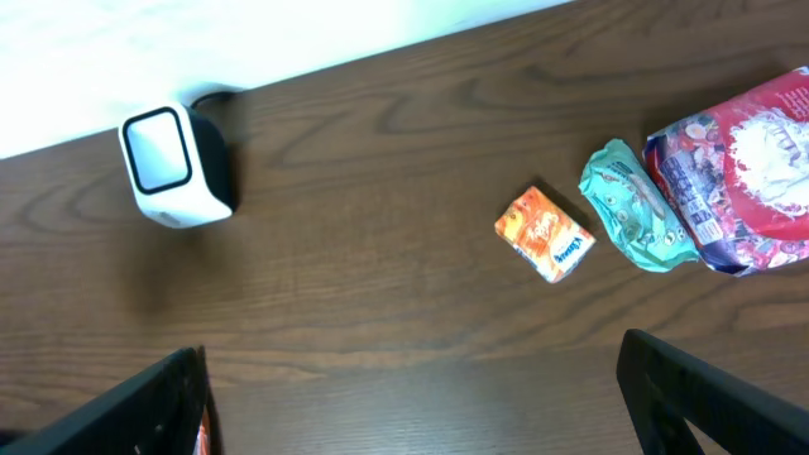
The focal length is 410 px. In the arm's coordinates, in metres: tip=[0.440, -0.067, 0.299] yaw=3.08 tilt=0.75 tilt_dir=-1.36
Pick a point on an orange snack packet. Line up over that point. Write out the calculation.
Orange snack packet: at (535, 226)
Where the gripper would land: (482, 354)
Gap right in the picture ≈ 0.053 m
Gap up in the picture ≈ 0.108 m
Picture right, in the arm's axes = (cos(yaw), sin(yaw)) = (cos(3.08), sin(3.08)) = (-0.998, 0.062)
Picture up, in the arm's axes = (-sin(yaw), cos(yaw)) = (-0.062, -0.998)
Move = gap right × picture right + gap up × picture up = 0.053 × (-0.998, 0.062) + 0.108 × (-0.062, -0.998) = (-0.060, -0.104) m
New position = tip + move = (0.440, -0.067) + (-0.060, -0.104) = (0.380, -0.171) m
Distance to move = √((-0.060)² + (-0.104)²) = 0.120 m
Lined up to begin with (within 0.02 m)? 0.120 ≥ 0.02, so no
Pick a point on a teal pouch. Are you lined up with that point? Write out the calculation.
Teal pouch: at (650, 238)
Where the gripper would land: (482, 354)
Gap right in the picture ≈ 0.141 m
Gap up in the picture ≈ 0.091 m
Picture right, in the arm's axes = (cos(yaw), sin(yaw)) = (cos(3.08), sin(3.08)) = (-0.998, 0.062)
Picture up, in the arm's axes = (-sin(yaw), cos(yaw)) = (-0.062, -0.998)
Move = gap right × picture right + gap up × picture up = 0.141 × (-0.998, 0.062) + 0.091 × (-0.062, -0.998) = (-0.146, -0.082) m
New position = tip + move = (0.440, -0.067) + (-0.146, -0.082) = (0.294, -0.149) m
Distance to move = √((-0.146)² + (-0.082)²) = 0.167 m
Lined up (within 0.02 m)? 0.167 ≥ 0.02, so no
